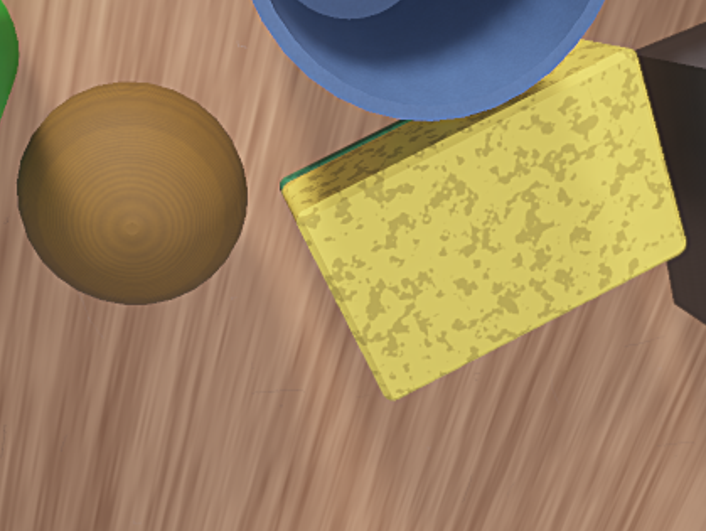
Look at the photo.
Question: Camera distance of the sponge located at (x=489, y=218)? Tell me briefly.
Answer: Around 21.6cm.

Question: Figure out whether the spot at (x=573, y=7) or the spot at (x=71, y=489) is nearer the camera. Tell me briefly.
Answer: The closer one is the spot at (x=573, y=7).

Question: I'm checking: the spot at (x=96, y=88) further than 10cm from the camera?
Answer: yes

